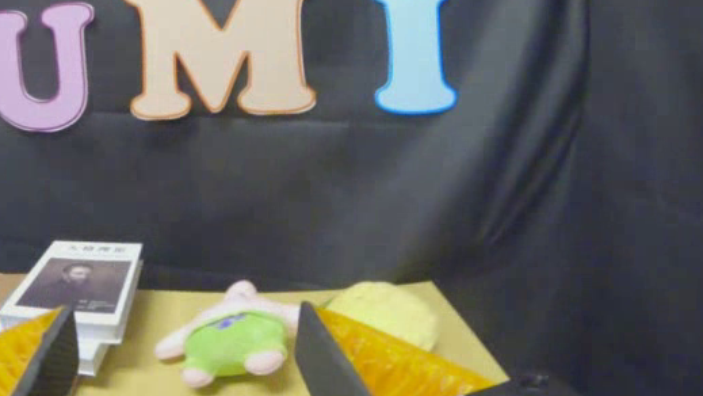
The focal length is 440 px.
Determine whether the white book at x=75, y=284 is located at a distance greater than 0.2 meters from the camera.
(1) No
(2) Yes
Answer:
2
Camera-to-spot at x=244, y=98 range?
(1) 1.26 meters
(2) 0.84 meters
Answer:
2
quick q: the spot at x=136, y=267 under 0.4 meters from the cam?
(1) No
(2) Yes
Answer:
1
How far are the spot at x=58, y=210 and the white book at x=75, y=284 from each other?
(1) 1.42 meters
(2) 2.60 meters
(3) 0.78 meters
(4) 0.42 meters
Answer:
4
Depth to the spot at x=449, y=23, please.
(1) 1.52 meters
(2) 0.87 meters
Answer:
2
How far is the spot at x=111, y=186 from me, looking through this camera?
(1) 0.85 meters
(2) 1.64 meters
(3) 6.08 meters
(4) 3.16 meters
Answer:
1
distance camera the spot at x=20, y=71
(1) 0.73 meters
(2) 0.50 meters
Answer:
1
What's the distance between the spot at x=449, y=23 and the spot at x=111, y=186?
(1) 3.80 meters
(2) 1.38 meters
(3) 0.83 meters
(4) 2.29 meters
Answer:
3
